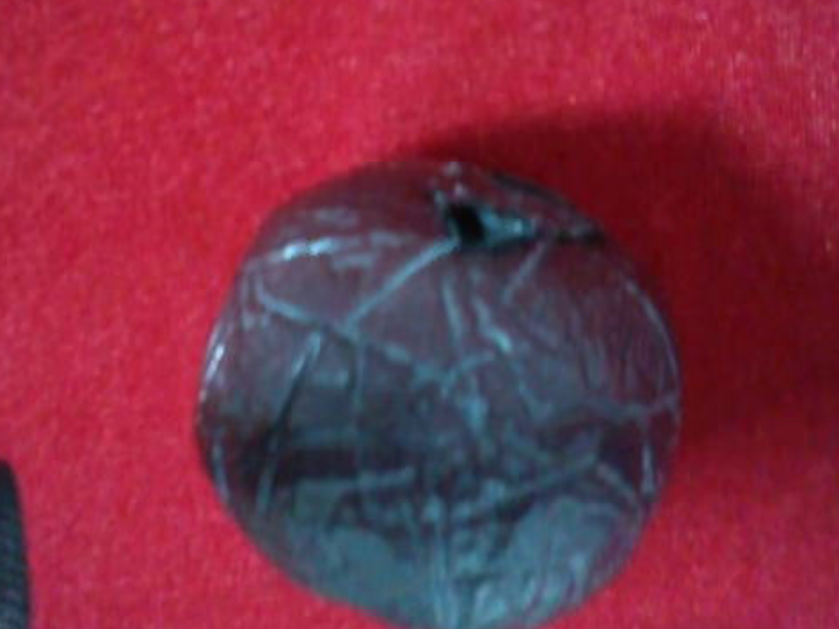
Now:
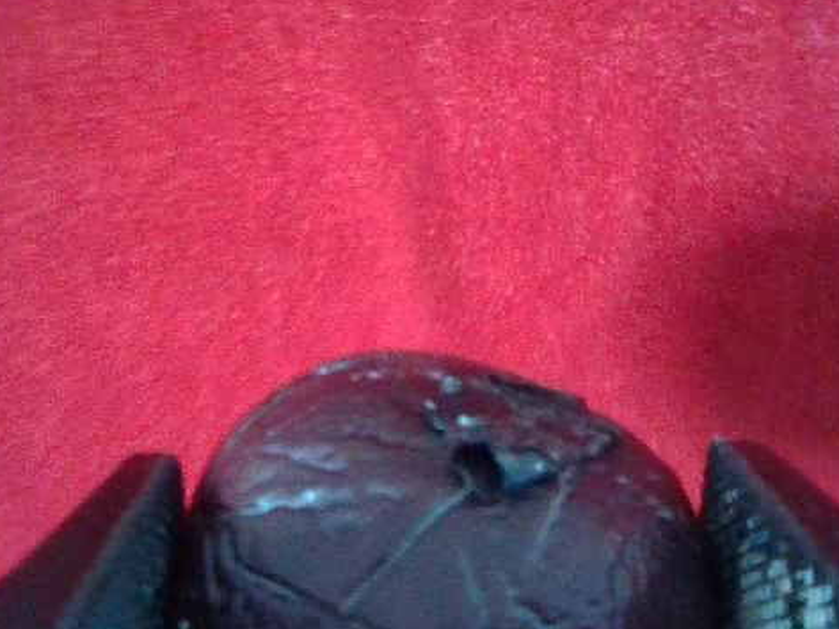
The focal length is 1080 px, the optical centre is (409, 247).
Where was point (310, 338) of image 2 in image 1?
hidden
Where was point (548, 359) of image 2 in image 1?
hidden
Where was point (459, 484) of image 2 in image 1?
moved
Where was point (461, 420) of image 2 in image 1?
moved
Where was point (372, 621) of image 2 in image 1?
moved
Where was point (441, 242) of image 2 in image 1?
hidden
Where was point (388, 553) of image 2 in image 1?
moved
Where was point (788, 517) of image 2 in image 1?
on the gripper
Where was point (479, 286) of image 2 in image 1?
hidden
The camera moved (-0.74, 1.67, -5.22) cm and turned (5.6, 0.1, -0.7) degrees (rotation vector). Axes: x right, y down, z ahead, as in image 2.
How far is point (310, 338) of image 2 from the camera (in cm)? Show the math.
Match in image 1: hidden, so can't triangulate
Estimated depth ≈ 22.7 cm
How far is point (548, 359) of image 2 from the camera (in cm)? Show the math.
Match in image 1: hidden, so can't triangulate
Estimated depth ≈ 22.3 cm
